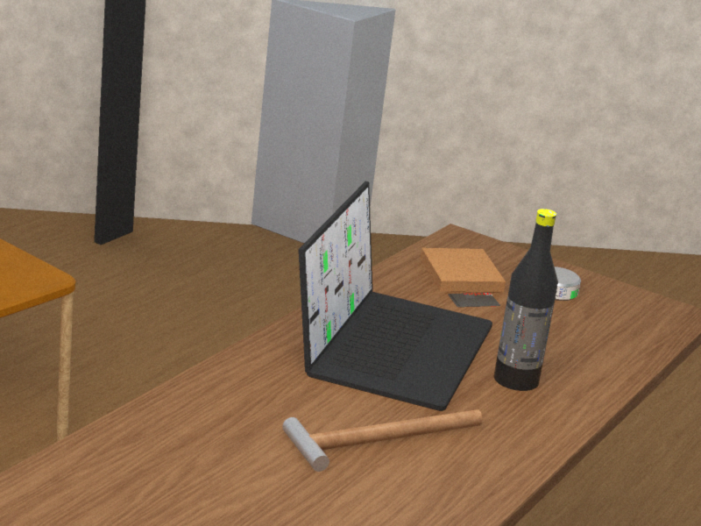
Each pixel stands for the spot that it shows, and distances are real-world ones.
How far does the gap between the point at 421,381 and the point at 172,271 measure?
7.941 ft

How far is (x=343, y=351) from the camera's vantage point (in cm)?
238.8

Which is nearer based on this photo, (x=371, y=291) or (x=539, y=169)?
(x=371, y=291)

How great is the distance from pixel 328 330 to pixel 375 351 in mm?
87

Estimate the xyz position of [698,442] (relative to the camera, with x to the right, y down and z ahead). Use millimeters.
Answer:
(971, 499, 4013)

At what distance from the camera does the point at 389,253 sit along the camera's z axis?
4966mm

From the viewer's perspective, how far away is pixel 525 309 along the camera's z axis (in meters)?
2.301

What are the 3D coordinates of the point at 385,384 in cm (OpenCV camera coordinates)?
(5.7, 19.4, 230.2)

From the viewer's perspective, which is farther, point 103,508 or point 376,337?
point 376,337

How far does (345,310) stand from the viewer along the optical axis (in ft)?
8.101

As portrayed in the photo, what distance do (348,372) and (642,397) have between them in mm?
510

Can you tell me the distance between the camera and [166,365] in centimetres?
406.9

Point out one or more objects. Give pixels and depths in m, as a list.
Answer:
- card (473, 300): 2.657 m
- laptop (375, 323): 2.494 m

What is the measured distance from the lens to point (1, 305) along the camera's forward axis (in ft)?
10.785

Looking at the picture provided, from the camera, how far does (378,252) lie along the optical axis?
496.9 centimetres

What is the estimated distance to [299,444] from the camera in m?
2.097

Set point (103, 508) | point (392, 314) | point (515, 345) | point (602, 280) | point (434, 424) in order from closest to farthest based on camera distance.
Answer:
point (103, 508) → point (434, 424) → point (515, 345) → point (392, 314) → point (602, 280)

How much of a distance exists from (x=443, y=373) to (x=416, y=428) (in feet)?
0.673
